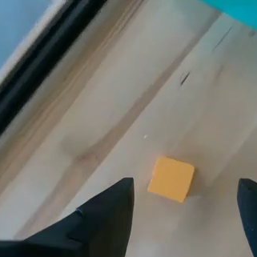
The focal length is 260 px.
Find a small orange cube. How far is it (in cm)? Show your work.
Pixel: (171, 178)
Edge pixels: (152, 173), (190, 184)
Size in pixels = sqrt((190 - 152)^2 + (184 - 173)^2) = 40 px
True size ≈ 3.1 cm
Distance = focal length * true size / size in pixels = 260 * 3.1 / 40 = 20.1 cm
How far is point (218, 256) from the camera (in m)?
0.221
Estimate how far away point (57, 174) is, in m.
0.241
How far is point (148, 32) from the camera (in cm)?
24.1
